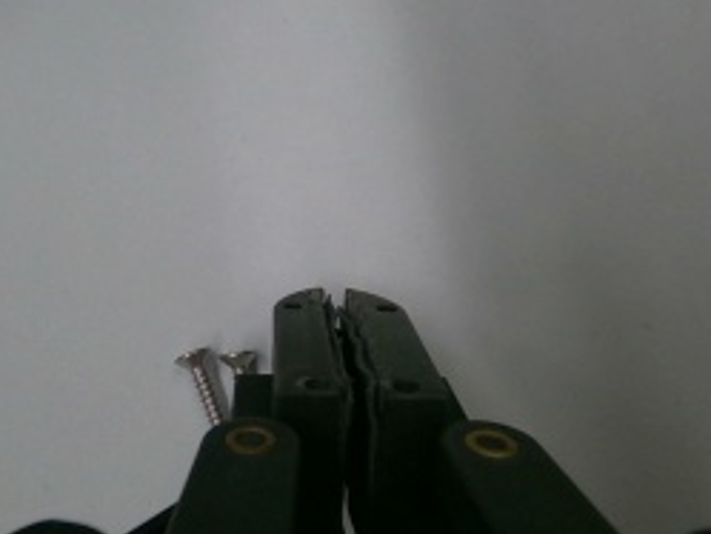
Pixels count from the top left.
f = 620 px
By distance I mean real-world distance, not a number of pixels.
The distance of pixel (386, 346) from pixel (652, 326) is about 6.0 cm.
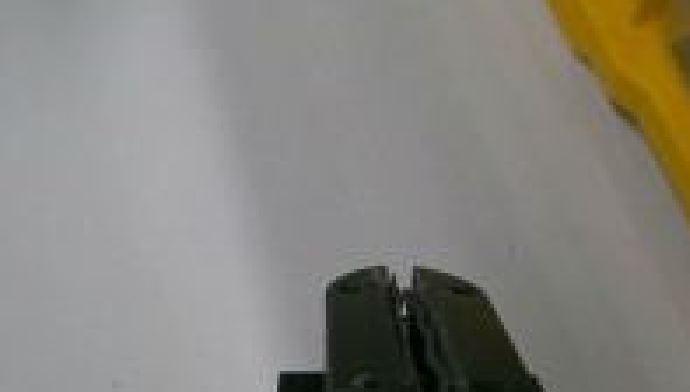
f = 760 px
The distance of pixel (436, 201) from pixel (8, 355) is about 14.2 cm.
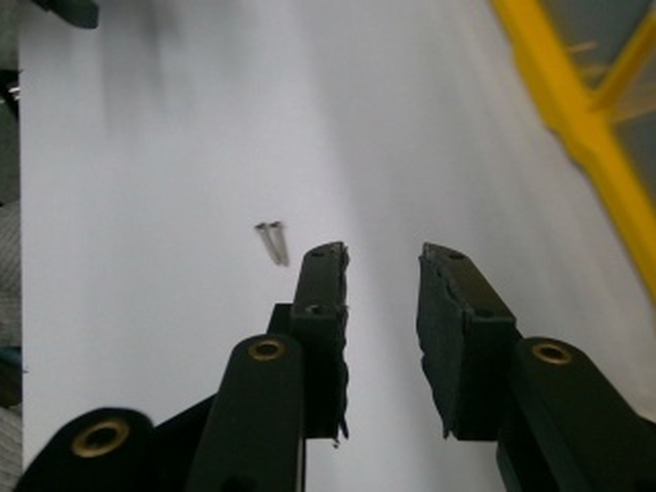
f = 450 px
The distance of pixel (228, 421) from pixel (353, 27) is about 28.7 cm.
